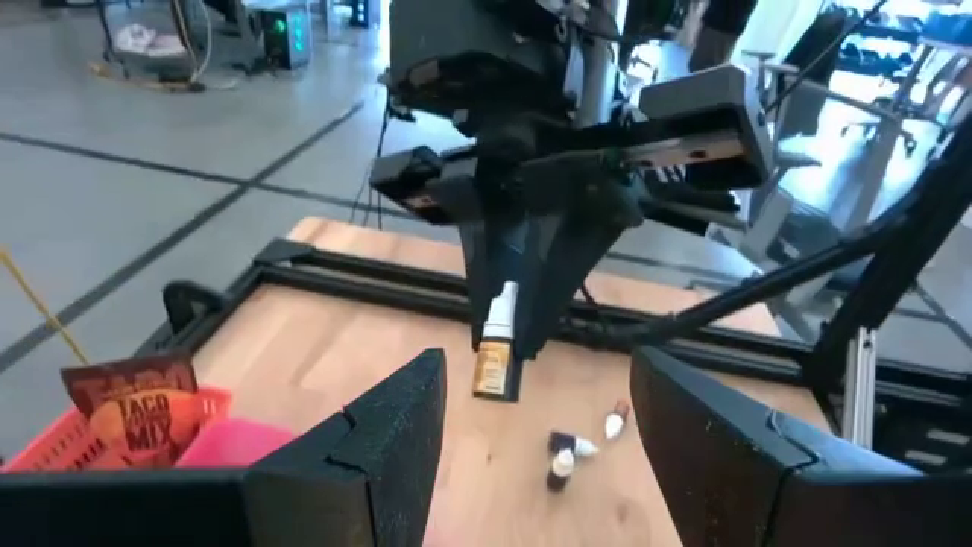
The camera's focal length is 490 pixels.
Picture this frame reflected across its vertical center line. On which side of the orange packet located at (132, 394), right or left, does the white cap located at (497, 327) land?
left
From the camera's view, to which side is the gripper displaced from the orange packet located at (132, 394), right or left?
right
